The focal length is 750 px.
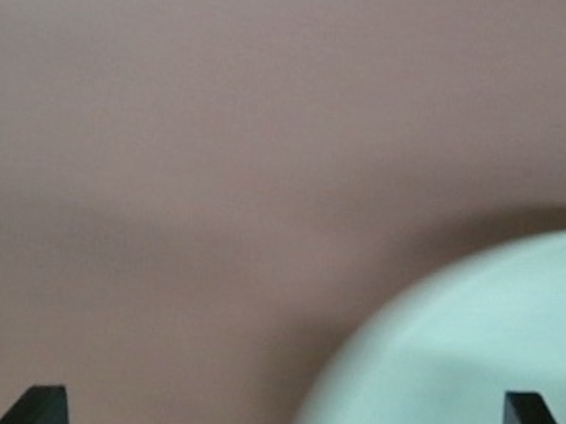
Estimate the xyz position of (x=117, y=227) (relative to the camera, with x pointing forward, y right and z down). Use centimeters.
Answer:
(28.5, -6.1, 0.5)

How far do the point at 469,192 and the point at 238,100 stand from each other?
89 mm

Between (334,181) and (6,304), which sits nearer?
(334,181)

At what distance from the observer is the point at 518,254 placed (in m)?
0.244

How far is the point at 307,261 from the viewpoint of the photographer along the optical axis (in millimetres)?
277

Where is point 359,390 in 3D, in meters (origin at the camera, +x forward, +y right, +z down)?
(0.263, 0.027, 0.061)

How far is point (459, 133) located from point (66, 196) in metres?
0.147

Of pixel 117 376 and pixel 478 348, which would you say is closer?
pixel 478 348

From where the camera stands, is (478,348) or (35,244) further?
(35,244)

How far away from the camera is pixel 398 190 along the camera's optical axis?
0.874 ft

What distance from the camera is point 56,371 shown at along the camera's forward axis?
30.0cm

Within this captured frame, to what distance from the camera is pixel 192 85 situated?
0.886 ft

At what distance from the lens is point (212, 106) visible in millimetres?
271

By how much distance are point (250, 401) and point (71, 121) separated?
124 millimetres

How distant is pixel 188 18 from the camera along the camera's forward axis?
265 millimetres

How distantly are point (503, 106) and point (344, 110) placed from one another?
0.185 ft

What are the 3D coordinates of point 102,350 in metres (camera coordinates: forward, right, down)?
(0.295, -0.068, 0.052)

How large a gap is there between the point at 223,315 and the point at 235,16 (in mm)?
111

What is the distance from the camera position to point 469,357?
26.3cm

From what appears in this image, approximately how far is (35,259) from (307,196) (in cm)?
10.7

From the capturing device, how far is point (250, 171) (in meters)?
0.273
